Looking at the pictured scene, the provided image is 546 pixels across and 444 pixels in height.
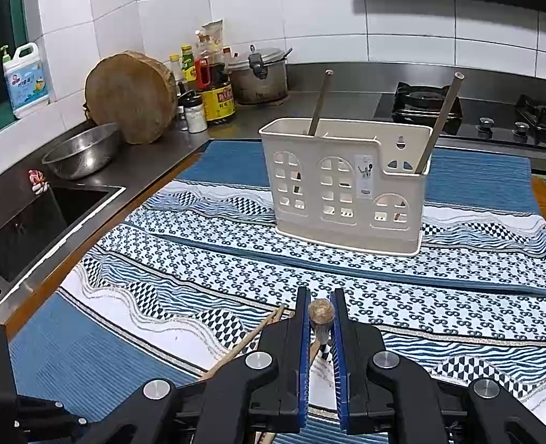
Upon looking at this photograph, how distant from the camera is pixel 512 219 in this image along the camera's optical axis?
0.378 meters

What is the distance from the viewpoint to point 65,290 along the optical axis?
1.368 ft

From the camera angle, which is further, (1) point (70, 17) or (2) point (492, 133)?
(1) point (70, 17)

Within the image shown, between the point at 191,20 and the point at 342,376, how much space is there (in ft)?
4.453

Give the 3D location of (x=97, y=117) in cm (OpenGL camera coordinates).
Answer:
(-62.6, 35.7, -99.1)

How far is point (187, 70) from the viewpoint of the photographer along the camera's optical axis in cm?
102.6

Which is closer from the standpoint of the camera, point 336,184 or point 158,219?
point 336,184

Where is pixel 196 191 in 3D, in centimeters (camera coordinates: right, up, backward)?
(-14.3, 5.5, -59.8)

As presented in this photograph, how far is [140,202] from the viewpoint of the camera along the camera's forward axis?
638mm

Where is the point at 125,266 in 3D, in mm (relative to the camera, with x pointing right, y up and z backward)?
(-216, -63, -438)

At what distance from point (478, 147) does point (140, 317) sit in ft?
2.490

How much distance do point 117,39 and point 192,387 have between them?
4.028ft

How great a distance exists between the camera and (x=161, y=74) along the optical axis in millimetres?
816

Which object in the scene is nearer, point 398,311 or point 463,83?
point 398,311

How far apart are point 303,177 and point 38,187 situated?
2.855ft

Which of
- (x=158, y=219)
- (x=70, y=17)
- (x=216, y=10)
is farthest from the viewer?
(x=216, y=10)

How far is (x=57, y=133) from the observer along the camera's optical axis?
3.071 ft

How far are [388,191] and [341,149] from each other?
0.068m

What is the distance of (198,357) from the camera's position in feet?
1.002

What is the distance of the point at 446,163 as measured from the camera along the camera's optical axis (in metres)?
0.513

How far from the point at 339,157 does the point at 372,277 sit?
5.39 inches

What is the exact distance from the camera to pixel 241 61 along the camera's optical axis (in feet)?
3.468

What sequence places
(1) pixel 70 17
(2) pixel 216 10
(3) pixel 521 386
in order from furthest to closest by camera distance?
(2) pixel 216 10 → (1) pixel 70 17 → (3) pixel 521 386
